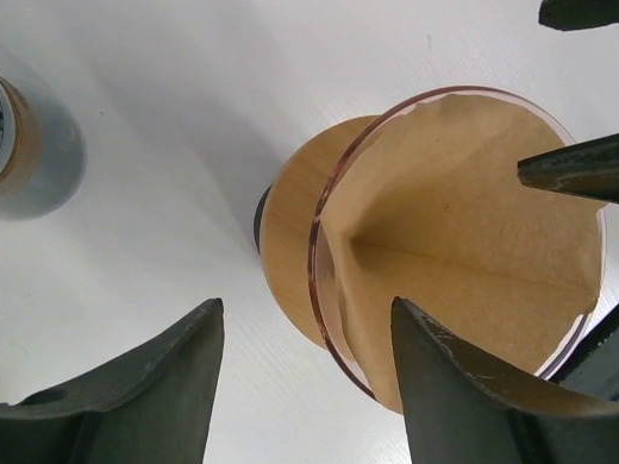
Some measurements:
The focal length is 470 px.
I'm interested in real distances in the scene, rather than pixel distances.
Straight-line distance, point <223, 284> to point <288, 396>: 10 centimetres.
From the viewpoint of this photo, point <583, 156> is 12 centimetres away.
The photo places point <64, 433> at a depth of 5 centimetres.
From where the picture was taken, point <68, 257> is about 32 centimetres away.
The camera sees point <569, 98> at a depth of 42 centimetres.
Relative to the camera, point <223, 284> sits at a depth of 35 centimetres.
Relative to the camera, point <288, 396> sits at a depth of 36 centimetres.
